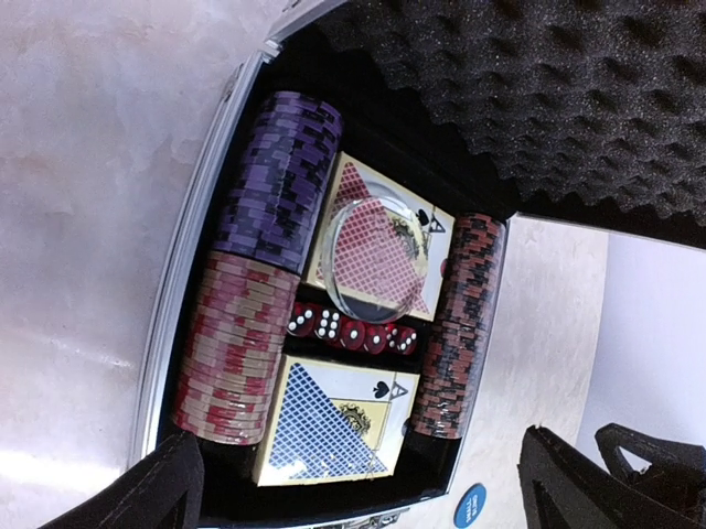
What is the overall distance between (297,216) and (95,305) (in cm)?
9.1

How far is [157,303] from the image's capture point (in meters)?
0.147

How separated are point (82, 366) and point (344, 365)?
0.122 meters

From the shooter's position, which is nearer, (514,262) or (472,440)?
(472,440)

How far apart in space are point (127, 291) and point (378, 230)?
11.8 centimetres

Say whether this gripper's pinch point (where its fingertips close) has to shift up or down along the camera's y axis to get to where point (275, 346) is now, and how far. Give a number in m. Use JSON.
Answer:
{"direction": "up", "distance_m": 0.020}

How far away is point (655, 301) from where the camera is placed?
538 millimetres

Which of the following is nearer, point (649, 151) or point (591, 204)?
point (649, 151)

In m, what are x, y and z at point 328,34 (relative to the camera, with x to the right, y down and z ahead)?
(-0.011, -0.097, 0.145)

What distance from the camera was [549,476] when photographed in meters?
0.075

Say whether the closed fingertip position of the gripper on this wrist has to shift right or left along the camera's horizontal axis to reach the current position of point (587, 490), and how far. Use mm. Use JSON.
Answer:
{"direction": "right", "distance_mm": 46}

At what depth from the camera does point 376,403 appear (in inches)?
7.77

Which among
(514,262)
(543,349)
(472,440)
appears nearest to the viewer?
(472,440)

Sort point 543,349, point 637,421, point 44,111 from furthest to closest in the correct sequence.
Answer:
point 637,421 > point 543,349 > point 44,111

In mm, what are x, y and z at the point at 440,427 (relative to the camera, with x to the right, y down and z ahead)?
(51, 95, 212)

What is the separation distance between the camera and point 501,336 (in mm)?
327

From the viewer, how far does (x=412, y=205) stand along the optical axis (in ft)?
0.687

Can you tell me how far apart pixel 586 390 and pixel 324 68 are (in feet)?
1.980

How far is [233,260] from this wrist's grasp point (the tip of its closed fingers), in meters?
0.079

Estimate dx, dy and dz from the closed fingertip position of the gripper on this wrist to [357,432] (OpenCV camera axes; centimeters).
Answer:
(0.1, 3.6, 9.5)

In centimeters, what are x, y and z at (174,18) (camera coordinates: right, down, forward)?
(-8.5, -11.7, 14.5)

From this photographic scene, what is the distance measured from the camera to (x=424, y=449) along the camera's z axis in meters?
0.226

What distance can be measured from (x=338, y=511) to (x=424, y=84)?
21.5cm

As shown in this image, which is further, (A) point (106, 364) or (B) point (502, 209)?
(B) point (502, 209)

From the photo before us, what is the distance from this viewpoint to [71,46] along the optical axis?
0.385 feet

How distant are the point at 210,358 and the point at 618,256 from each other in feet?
2.374

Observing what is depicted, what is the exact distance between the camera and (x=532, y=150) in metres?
0.183
